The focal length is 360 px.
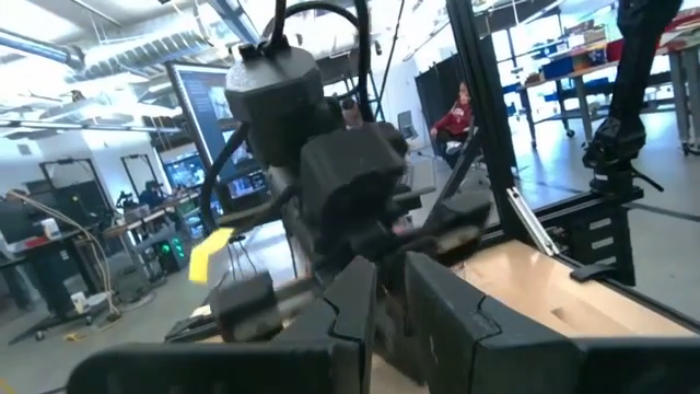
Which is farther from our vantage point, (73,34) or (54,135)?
(54,135)

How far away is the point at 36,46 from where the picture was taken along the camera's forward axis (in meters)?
3.50

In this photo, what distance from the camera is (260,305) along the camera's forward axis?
0.20m

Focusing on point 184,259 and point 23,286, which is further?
point 184,259

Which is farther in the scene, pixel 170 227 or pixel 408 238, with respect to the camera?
pixel 170 227

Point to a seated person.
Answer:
(453,115)

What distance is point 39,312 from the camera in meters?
3.95

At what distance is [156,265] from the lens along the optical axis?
4.56 meters

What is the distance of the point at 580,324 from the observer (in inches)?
17.01

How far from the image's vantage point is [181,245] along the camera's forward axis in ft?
15.99

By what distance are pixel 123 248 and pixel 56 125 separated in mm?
1928

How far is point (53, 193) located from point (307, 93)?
531.9 centimetres

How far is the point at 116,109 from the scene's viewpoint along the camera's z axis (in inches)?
198.56

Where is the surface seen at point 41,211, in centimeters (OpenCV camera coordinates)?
(-327.6, 11.5, 367.6)

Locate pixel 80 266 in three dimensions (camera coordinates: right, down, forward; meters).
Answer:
(-3.037, 0.731, 3.901)

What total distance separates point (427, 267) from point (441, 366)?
24 millimetres

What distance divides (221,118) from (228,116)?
0.04 meters

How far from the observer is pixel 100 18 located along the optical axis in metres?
3.84
